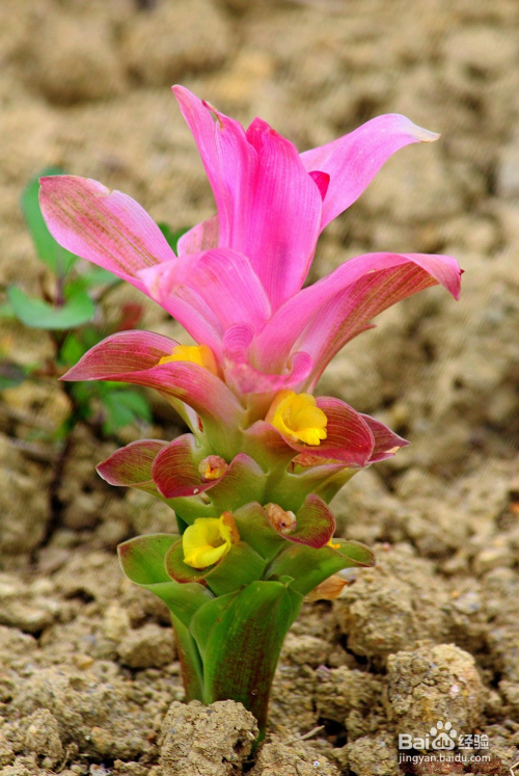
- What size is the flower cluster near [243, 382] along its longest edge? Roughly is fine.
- approximately 174 millimeters
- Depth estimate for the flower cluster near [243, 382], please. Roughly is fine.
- approximately 362 millimeters
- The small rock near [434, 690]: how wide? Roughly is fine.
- approximately 31 millimeters
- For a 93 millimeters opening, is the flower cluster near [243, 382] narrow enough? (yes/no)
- no
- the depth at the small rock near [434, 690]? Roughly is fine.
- approximately 417 millimeters
